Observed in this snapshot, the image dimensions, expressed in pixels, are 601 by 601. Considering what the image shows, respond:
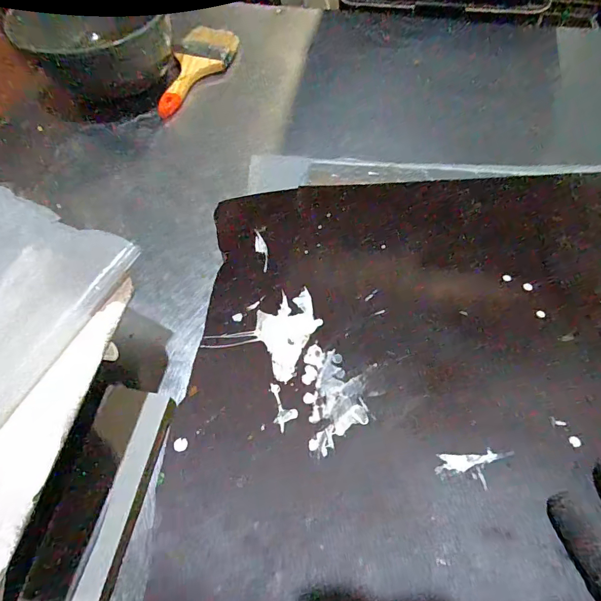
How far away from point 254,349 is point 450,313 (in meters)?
0.181

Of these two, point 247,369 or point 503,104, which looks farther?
point 503,104

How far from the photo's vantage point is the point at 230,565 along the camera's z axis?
0.868 feet

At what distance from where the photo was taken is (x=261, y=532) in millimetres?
278

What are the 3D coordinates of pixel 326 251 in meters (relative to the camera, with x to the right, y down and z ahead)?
(0.028, -0.052, 0.423)

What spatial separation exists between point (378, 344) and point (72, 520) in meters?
0.316

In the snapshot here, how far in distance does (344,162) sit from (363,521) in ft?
1.351

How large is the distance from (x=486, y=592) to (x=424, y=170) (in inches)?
16.80

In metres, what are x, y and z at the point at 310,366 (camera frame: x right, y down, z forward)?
(0.009, 0.057, 0.348)

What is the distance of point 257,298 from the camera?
39.2 centimetres

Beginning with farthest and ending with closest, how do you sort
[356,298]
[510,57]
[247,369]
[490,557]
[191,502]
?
[510,57], [356,298], [247,369], [191,502], [490,557]

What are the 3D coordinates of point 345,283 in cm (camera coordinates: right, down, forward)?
(4.5, -1.7, 39.6)

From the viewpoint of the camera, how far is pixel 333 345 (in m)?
0.360

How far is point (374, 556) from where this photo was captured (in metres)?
0.265

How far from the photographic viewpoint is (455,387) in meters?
0.327

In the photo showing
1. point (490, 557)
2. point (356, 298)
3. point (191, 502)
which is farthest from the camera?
point (356, 298)

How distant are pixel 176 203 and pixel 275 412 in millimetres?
377

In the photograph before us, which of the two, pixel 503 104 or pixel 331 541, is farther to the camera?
pixel 503 104

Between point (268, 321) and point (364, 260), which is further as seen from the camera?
point (364, 260)

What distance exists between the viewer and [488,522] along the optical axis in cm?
26.7

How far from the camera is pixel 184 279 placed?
0.525 meters

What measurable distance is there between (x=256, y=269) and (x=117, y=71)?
0.469 m

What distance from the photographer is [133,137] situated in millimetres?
631
